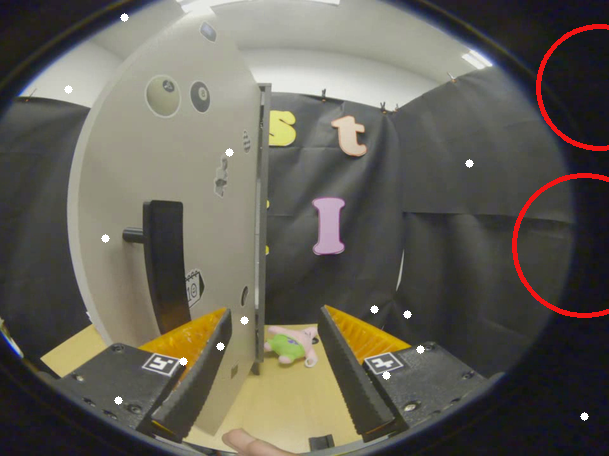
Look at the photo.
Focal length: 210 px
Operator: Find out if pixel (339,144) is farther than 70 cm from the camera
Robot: Yep
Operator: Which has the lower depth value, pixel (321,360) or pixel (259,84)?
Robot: Pixel (259,84)
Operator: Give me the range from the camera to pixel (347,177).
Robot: ~112.5 cm
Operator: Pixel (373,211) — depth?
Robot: ~116.2 cm
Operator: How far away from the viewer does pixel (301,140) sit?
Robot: ~108.1 cm
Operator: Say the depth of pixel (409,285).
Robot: ~107.6 cm
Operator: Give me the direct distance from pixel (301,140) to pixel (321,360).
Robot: ~120.7 cm
